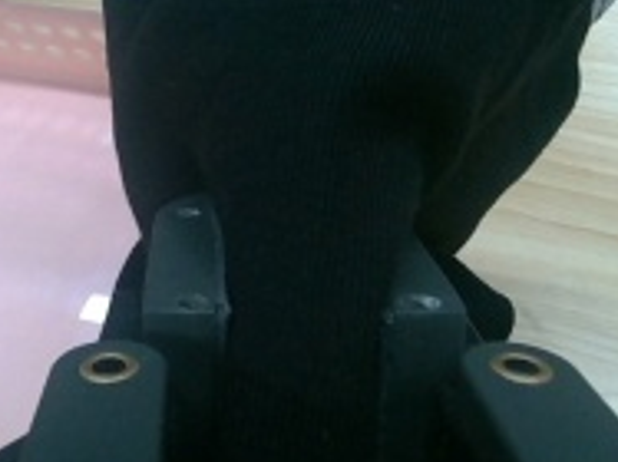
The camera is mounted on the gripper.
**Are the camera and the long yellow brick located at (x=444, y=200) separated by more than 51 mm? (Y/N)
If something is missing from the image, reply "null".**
null

**Which lies at the greater depth: the point at (x=322, y=100) or the point at (x=603, y=249)?**
point at (x=603, y=249)

**At which pixel can you see the cloth, and how far away, in mm? If something is missing from the image, reply "null".**
(x=342, y=143), 81 mm

**So how far away from us is the point at (x=44, y=173) in this picture, in mm? Number only.**
312

